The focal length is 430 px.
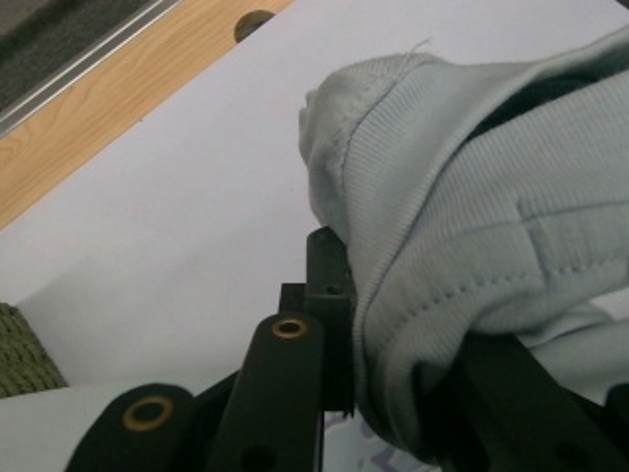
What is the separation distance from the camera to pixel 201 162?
0.375m

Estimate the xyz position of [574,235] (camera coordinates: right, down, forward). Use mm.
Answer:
(43, 0, 71)

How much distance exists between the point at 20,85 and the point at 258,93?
4.236ft

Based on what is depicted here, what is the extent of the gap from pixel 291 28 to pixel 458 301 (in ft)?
1.291

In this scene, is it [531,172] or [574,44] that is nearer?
[531,172]

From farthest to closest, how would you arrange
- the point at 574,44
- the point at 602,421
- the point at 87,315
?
the point at 574,44 > the point at 87,315 > the point at 602,421

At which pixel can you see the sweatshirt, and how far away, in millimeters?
(502, 227), 72 millimeters

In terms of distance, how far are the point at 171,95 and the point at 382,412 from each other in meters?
0.380

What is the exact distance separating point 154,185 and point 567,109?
353 mm

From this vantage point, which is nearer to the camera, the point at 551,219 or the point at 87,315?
the point at 551,219

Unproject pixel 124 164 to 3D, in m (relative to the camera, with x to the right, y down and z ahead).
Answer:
(-0.169, -0.064, 0.378)

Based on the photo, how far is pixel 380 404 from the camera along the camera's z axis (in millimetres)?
81

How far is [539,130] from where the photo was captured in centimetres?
7.2

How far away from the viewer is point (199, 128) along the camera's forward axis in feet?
1.255

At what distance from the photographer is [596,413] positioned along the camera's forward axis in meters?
0.063

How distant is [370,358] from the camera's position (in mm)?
82

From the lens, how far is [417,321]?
0.073 metres

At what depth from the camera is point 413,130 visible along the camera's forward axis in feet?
0.274
